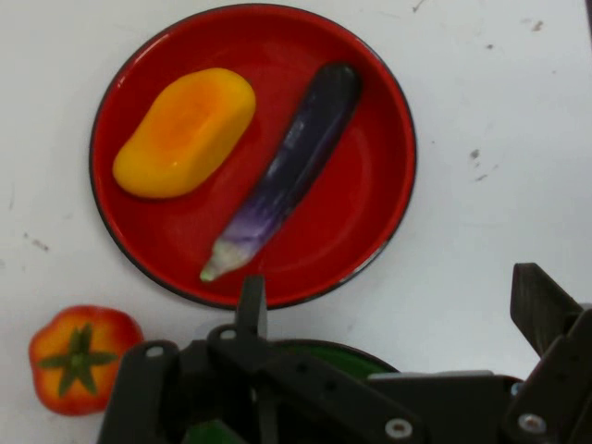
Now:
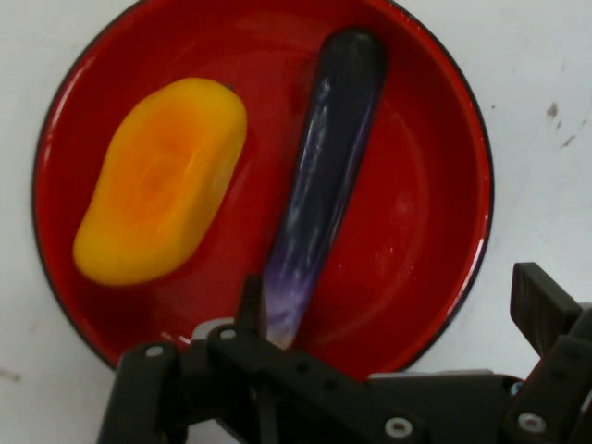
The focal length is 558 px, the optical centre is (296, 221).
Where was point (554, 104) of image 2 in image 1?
[477, 150]
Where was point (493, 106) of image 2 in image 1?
[433, 141]
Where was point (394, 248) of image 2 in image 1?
[338, 221]
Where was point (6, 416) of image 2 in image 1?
[30, 272]
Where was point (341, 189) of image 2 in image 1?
[307, 164]
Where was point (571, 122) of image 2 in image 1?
[486, 165]
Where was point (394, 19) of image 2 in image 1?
[371, 63]
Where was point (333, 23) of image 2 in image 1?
[331, 59]
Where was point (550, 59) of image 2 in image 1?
[481, 120]
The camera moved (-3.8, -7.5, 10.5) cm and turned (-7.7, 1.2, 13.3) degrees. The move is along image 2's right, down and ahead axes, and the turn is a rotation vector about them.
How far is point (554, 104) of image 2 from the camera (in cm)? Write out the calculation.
Match in image 1: (477, 150)
Lens distortion: small
With the camera's turn undone = (477, 150) rotated by (7.7, -1.2, -13.3) degrees = (439, 33)
Disparity in x = 439 - 554 = -115 px
Pixels from centre = 439 - 296 = 143 px
Depth = (focal length * move right - pixels from centre * move ahead) / disparity = (558 * (-3.8) - 143 * 10.5) / (-115) = (-2120.4 - 1501.5) / (-115) = -3621.9 / (-115) = 31.5 cm
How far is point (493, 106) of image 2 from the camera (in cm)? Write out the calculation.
Match in image 1: (433, 141)
Lens distortion: small
With the camera's turn undone = (433, 141) rotated by (7.7, -1.2, -13.3) degrees = (394, 34)
Disparity in x = 394 - 493 = -99 px
Pixels from centre = 394 - 296 = 98 px
Depth = (focal length * move right - pixels from centre * move ahead) / disparity = (558 * (-3.8) - 98 * 10.5) / (-99) = (-2120.4 - 1029) / (-99) = -3149.4 / (-99) = 31.8 cm
